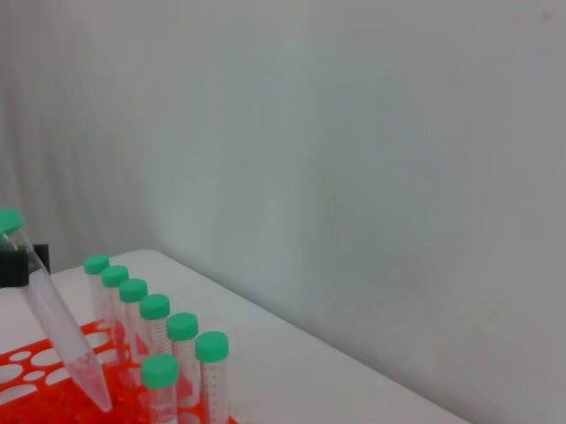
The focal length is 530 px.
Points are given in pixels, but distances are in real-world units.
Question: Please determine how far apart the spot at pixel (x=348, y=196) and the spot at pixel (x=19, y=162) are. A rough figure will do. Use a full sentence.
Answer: Measured point to point, the spot at pixel (x=348, y=196) and the spot at pixel (x=19, y=162) are 87 cm apart.

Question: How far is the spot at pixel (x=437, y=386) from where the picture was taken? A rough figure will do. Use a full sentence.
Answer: The range from the camera to the spot at pixel (x=437, y=386) is 46 cm.

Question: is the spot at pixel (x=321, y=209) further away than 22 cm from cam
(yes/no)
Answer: yes

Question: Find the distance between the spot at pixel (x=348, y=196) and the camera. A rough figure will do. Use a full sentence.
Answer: Measured from the camera, the spot at pixel (x=348, y=196) is 48 cm away.

